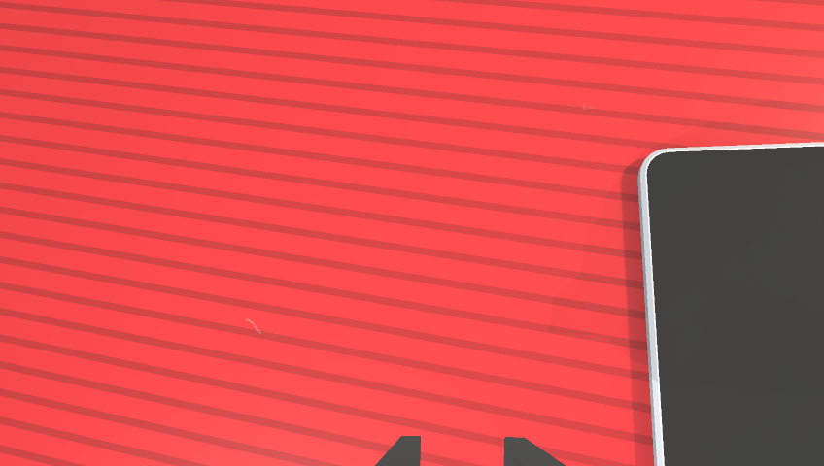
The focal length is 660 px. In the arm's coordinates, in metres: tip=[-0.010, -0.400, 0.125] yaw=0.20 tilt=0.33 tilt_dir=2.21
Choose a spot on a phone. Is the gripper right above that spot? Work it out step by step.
Phone: at (735, 303)
Spot straight below the gripper: (480, 427)
Gap right in the image ≈ 0.087 m
Gap up in the image ≈ 0.043 m
Image right, in the arm's axes = (cos(yaw), sin(yaw)) = (cos(0.20), sin(0.20)) = (0.980, 0.199)
Image up, in the arm's axes = (-sin(yaw), cos(yaw)) = (-0.199, 0.980)
Move = gap right * image right + gap up * image up = 0.087 * (0.980, 0.199) + 0.043 * (-0.199, 0.980) = (0.077, 0.059) m
Goal = tip + move = (-0.010, -0.400) + (0.077, 0.059) = (0.067, -0.341) m
Distance to move = sqrt(0.077^2 + 0.059^2) = 0.097 m
Lined up (within 0.02 m)? 0.097 >= 0.02, so no
